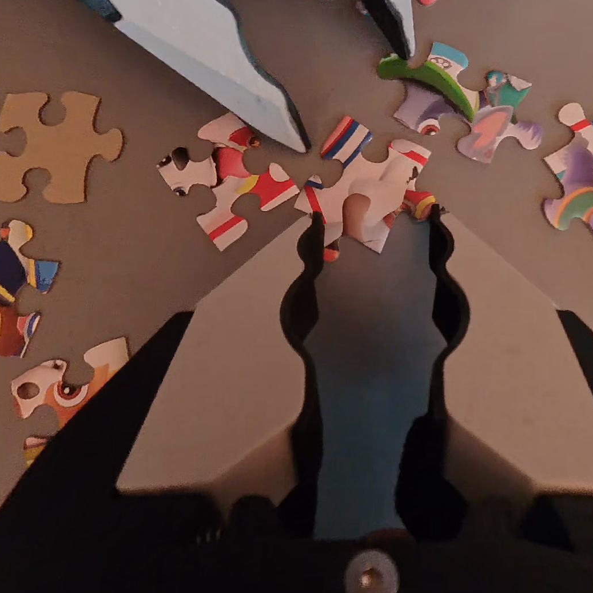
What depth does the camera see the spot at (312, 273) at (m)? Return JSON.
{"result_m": 0.124}
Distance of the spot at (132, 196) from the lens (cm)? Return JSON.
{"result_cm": 16.8}
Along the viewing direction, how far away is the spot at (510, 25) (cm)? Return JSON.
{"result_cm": 14.8}
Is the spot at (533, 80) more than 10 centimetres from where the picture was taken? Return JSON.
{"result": true}
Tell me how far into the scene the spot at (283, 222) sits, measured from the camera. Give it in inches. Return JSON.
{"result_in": 6.2}
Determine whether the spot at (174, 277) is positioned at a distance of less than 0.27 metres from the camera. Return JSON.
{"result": true}
